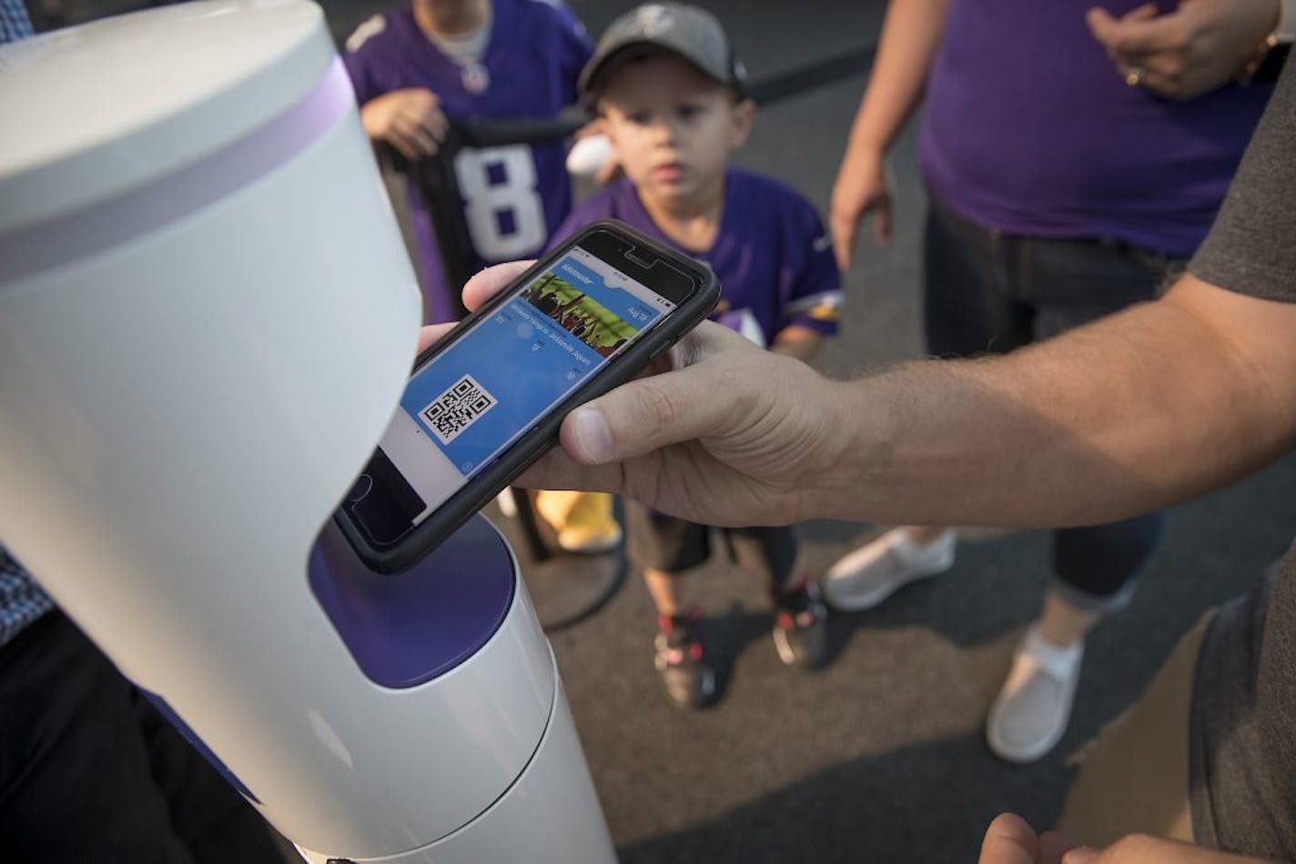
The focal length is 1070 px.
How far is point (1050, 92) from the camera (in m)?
1.23
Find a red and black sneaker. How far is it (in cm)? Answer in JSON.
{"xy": [684, 661], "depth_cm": 166.1}
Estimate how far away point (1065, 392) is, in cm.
96.9
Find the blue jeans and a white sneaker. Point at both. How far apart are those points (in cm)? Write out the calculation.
Blue jeans: at (1036, 310), depth ≈ 143.2 cm
White sneaker: at (885, 568), depth ≈ 178.7 cm
Difference across the image ≈ 41.1 cm
Depth difference = 178.7 − 143.2 = 35.5 cm
Straight-line distance = √(difference across the image² + depth difference²) = √(41.1² + 35.5²) = 54.3 cm
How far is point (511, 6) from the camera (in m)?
1.71
